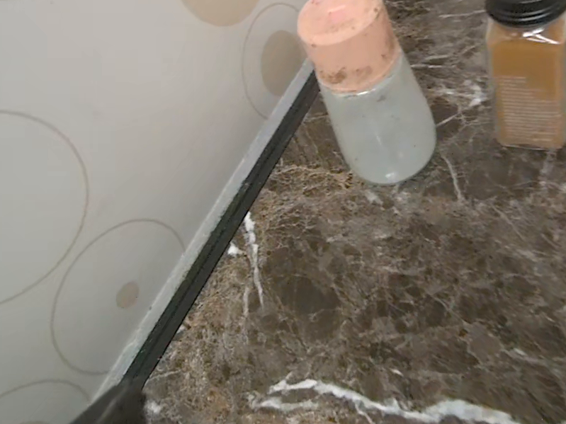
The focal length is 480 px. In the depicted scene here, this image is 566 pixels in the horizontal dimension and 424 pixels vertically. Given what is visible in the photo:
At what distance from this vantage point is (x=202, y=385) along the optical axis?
0.987 feet

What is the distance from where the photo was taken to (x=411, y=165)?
293 millimetres

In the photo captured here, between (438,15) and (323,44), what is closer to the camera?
(323,44)

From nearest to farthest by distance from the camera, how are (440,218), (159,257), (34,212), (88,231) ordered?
1. (440,218)
2. (34,212)
3. (88,231)
4. (159,257)

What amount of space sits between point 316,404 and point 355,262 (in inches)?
2.91

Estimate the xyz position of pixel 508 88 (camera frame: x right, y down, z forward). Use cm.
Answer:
(12.3, -6.2, 23.5)

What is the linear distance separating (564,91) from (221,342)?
0.239 meters

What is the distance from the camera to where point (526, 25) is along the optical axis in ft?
0.658

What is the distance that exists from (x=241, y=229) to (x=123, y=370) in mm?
129

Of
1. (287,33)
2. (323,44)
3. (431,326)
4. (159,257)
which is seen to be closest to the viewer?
(323,44)

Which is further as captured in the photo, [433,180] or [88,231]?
[88,231]

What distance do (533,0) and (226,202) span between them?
29.5 centimetres

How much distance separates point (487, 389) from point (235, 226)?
19.9cm

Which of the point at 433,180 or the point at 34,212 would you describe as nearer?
the point at 433,180

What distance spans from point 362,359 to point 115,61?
23.2 cm

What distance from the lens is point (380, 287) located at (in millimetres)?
277

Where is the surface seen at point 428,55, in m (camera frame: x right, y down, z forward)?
(0.114, -0.115, 0.349)

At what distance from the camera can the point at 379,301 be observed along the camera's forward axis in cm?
27.3

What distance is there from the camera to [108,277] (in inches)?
14.46

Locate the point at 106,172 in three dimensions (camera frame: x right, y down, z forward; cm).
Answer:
(-11.1, -2.7, 34.5)

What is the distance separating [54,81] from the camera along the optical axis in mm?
305

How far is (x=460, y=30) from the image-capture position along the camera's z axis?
1.142 ft

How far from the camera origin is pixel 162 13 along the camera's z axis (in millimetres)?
344
